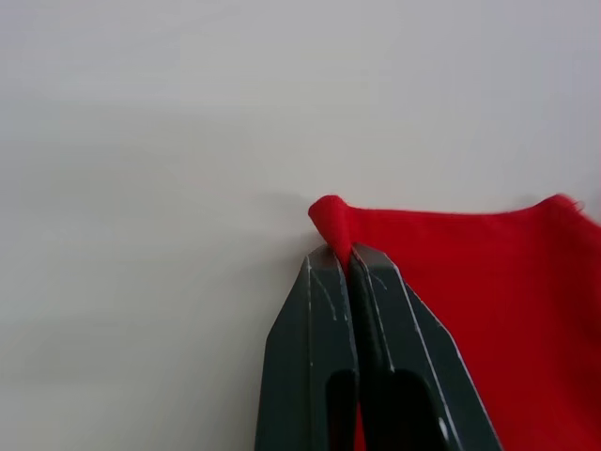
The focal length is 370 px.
Question: What distance is point x=321, y=286 from the camera at? Answer in cm. A rough figure will do.
Answer: 7

Question: How far off is point x=306, y=322 from whoever took this picture? Answer in cm. A rough figure will do.
Answer: 6

Question: Relative to the camera, is point x=338, y=263 farther off than point x=534, y=243?
Answer: No.

Question: Estimate the true distance between point x=306, y=322 and point x=493, y=229. Answer in cm. A rough figure will do.
Answer: 8

